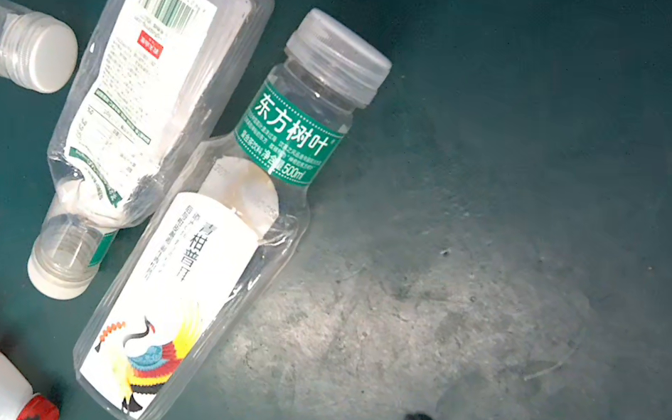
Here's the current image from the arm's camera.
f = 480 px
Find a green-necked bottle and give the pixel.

192,278

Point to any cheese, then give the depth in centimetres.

This photo doesn't show any cheese.

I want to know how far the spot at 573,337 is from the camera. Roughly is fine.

I'd say 23 centimeters.

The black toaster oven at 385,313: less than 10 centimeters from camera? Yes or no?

The camera can't see the black toaster oven from here.

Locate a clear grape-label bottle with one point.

I can't spot any clear grape-label bottle.

